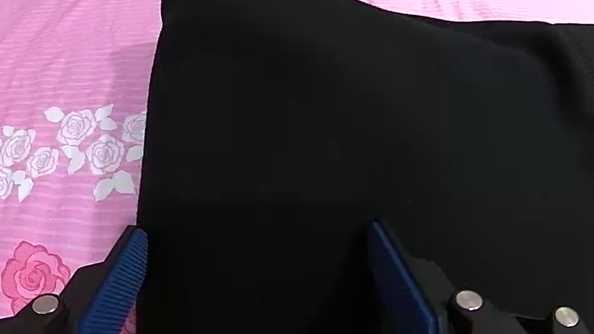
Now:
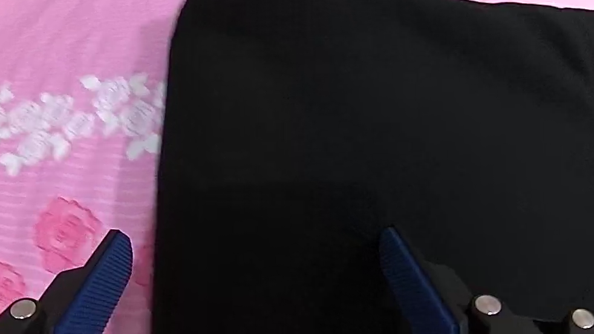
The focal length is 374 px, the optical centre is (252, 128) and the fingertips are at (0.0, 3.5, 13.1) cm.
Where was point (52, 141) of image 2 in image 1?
[14, 178]
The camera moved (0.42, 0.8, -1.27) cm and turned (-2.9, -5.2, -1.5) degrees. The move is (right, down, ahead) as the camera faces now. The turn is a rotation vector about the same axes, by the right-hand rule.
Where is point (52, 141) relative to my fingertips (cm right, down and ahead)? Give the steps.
Match in image 1: (14, 178)
Lens distortion: too large to triangulate
Depth by eye ~ 19.7 cm
Right of the camera ~ -11.8 cm
Down from the camera ~ 0.7 cm
From the fingertips = (right, down, depth) - fingertips = (-11.8, 0.7, 19.7) - (0.0, 3.5, 13.1) = (-11.8, -2.8, 6.6) cm
Would the fingertips close on that exact spot? no
